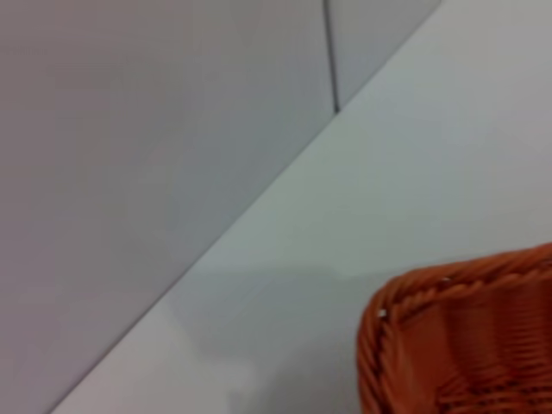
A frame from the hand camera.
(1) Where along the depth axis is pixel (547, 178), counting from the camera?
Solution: around 12.7in
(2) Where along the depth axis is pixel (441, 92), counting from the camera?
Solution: around 14.6in
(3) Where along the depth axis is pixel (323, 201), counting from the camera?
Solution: around 13.7in
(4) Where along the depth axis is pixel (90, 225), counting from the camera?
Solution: around 9.9in
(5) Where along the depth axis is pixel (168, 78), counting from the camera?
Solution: around 9.2in
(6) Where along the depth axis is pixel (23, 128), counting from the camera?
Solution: around 7.6in
